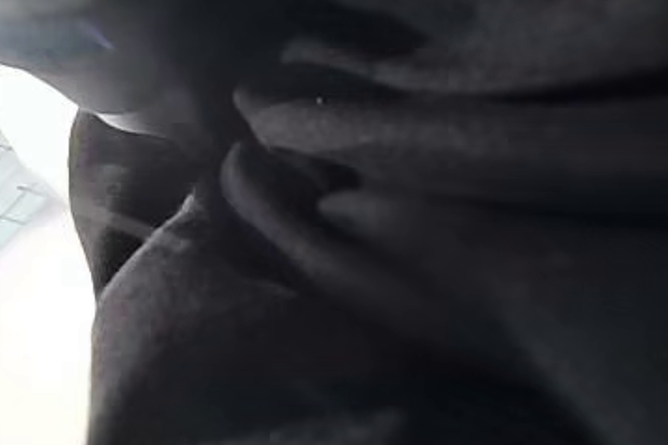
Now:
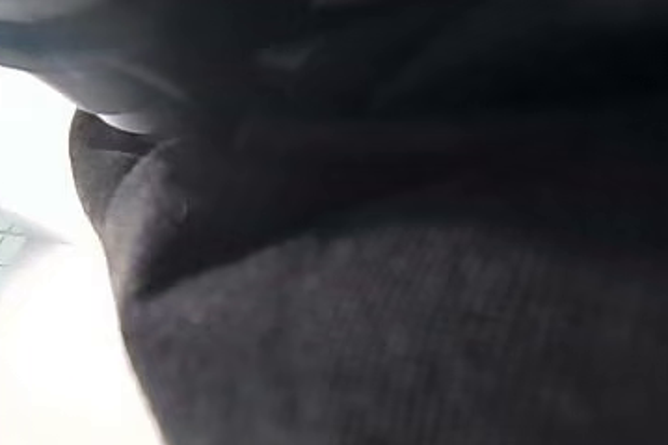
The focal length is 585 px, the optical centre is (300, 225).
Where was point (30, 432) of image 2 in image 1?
[22, 392]
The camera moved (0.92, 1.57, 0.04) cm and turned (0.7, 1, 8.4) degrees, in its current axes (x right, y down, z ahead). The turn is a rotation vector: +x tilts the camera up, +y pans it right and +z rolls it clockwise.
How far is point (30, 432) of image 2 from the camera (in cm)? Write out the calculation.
Same point in image 1: (22, 392)
Lens distortion: small
With the camera's turn undone = (22, 392) rotated by (-0.7, -1, -8.4) degrees = (37, 441)
Parallax in y = 441 − 432 = 9 px, too small to triangulate
Depth by eye ≈ 98.2 cm
